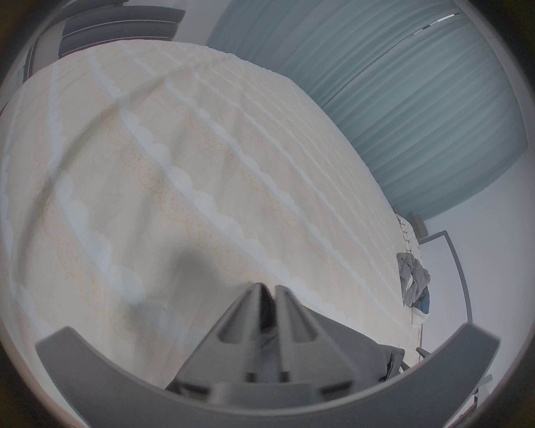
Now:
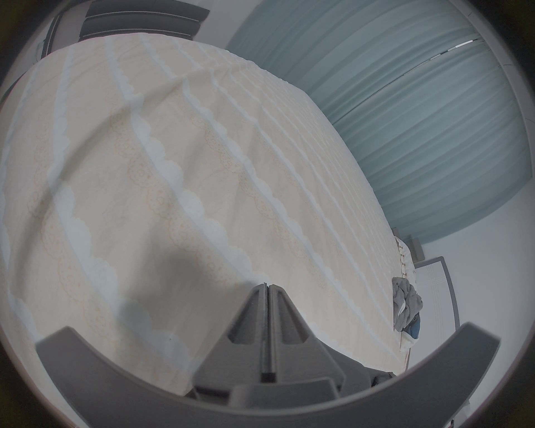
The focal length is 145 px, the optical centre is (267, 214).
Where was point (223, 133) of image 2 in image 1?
[207, 117]
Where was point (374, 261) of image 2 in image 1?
[375, 235]
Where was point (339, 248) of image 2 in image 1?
[336, 220]
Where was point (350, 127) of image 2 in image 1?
[340, 108]
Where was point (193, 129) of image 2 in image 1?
[177, 116]
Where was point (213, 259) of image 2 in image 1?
[204, 227]
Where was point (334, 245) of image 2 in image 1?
[330, 217]
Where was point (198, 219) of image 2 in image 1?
[187, 192]
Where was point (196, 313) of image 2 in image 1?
[189, 280]
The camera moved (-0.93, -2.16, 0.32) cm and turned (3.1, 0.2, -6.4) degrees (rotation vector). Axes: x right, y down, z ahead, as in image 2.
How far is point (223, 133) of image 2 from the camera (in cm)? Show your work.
In image 1: (207, 117)
Lens distortion: too large to triangulate
Estimated depth ≈ 14.4 cm
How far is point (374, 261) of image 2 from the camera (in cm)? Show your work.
In image 1: (375, 235)
Lens distortion: too large to triangulate
Estimated depth ≈ 34.7 cm
